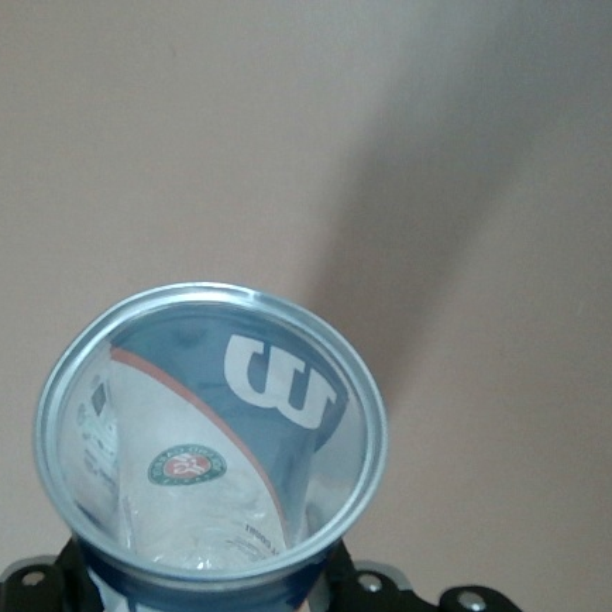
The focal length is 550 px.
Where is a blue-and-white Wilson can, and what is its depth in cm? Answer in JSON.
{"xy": [210, 436], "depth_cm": 15.5}
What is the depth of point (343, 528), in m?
0.110
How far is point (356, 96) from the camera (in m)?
0.324
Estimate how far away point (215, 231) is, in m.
0.353
